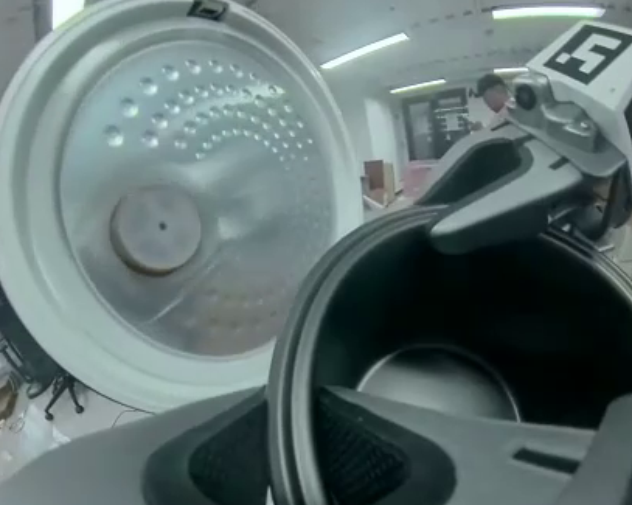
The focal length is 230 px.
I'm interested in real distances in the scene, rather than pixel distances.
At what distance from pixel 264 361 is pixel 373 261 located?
99 millimetres

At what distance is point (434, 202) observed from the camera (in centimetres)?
16.2

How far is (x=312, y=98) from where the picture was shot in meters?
0.192

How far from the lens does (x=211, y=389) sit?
114 mm

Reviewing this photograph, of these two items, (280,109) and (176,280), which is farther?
(280,109)

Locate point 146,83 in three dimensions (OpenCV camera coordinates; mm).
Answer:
(-82, -88, 87)

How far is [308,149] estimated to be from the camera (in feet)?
0.649

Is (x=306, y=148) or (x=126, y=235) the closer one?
(x=126, y=235)

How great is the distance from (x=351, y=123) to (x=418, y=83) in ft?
6.098

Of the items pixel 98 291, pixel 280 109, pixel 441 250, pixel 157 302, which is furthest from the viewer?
pixel 280 109

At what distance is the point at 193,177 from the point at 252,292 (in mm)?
80

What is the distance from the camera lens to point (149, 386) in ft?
0.269

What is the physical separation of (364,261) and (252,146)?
0.347 feet

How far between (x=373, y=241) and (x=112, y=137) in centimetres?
15.3

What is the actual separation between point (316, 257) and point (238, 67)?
0.159m

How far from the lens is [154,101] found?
94mm

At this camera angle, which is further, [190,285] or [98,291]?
[190,285]

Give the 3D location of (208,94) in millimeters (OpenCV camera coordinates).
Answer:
(-62, -98, 120)

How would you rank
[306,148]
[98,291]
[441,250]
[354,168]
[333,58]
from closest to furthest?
[98,291] → [441,250] → [306,148] → [354,168] → [333,58]

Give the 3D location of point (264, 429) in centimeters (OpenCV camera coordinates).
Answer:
(-2.1, 7.6, 8.2)

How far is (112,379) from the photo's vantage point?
6.7cm

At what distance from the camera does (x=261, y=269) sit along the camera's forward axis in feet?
0.515

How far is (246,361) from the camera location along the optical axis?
0.456 feet
